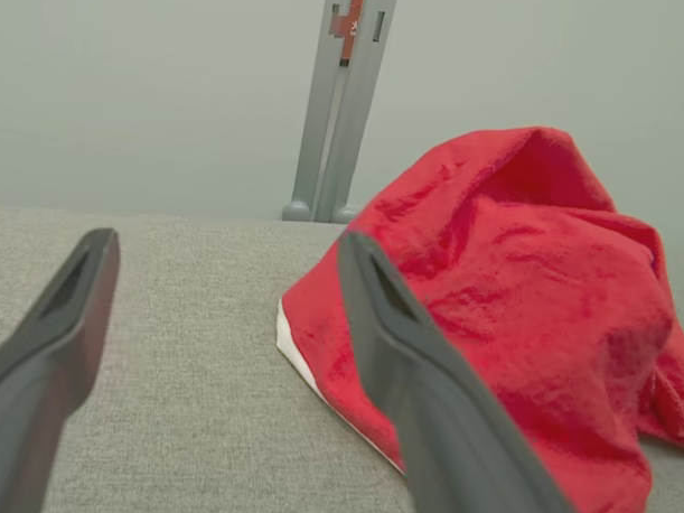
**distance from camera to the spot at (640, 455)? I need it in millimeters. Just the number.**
263

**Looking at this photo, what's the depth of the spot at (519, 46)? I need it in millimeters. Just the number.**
738

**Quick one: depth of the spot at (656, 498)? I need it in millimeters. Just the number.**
283

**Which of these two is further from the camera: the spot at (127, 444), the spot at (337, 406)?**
spot at (337, 406)

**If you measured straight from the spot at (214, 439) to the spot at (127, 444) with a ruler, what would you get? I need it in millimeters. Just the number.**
39

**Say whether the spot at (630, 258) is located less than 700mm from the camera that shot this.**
Yes

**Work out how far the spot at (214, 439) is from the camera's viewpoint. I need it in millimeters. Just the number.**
245

